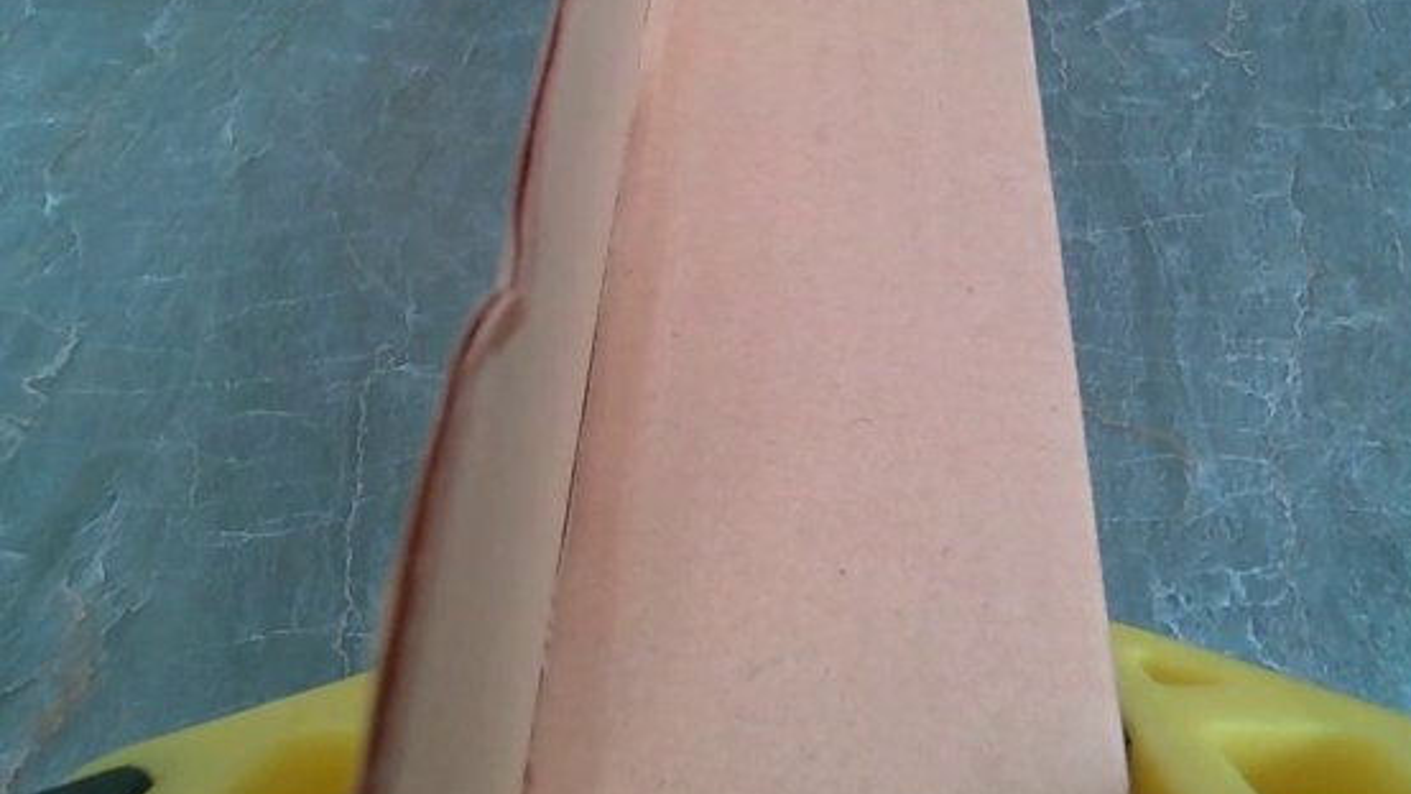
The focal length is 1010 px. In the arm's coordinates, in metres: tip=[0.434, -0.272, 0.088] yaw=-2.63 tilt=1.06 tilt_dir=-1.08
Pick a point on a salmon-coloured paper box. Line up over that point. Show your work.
Salmon-coloured paper box: at (802, 665)
Where the gripper would land: (816, 667)
Gap right in the image ≈ -0.002 m
Gap up in the image ≈ -0.007 m
Image right, in the arm's axes = (cos(yaw), sin(yaw)) = (cos(-2.63), sin(-2.63)) = (-0.872, -0.490)
Image up, in the arm's axes = (-sin(yaw), cos(yaw)) = (0.490, -0.872)
Move = gap right × image right + gap up × image up = -0.002 × (-0.872, -0.490) + (-0.007) × (0.490, -0.872) = (-0.002, 0.007) m
New position = tip + move = (0.434, -0.272) + (-0.002, 0.007) = (0.432, -0.265) m
Distance to move = √((-0.002)² + 0.007²) = 0.007 m
Lined up before moving (within 0.02 m)? 0.007 < 0.02, so yes
